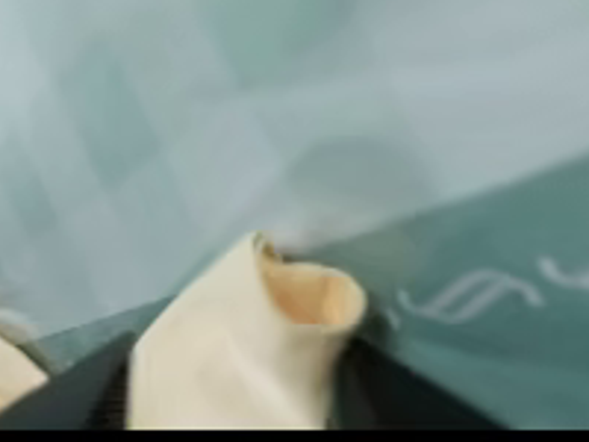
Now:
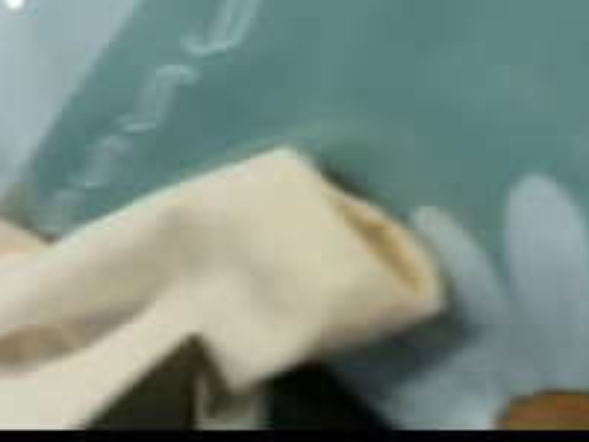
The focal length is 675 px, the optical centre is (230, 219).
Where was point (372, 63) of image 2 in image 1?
out of view
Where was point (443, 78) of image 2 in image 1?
out of view
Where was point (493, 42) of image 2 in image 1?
out of view
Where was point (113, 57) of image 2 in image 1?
[387, 237]
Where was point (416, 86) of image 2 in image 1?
out of view
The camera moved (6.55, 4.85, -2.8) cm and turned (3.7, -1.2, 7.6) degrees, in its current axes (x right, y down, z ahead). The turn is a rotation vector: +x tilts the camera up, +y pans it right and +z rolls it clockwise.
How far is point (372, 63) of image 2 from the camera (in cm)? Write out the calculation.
Same point in image 1: out of view, so can't triangulate
Depth ≈ 12.2 cm
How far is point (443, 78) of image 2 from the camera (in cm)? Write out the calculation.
Same point in image 1: out of view, so can't triangulate
Depth ≈ 11.5 cm
